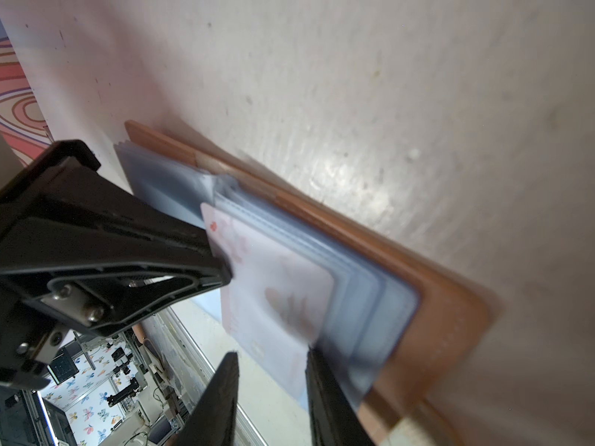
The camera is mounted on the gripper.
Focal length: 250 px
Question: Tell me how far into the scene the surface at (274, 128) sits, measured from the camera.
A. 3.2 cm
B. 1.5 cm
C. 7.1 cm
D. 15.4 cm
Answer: C

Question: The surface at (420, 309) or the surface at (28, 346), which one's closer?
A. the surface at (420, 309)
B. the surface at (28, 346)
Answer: A

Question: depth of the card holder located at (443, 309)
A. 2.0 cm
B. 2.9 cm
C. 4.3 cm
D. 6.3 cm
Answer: D

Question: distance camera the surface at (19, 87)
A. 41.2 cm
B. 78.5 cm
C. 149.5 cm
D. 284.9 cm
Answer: A

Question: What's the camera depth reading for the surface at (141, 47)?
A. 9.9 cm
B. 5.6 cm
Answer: A

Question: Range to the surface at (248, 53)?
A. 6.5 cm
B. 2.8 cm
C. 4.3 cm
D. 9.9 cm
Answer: A

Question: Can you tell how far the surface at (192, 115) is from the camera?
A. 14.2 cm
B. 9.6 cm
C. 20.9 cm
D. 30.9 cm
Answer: B

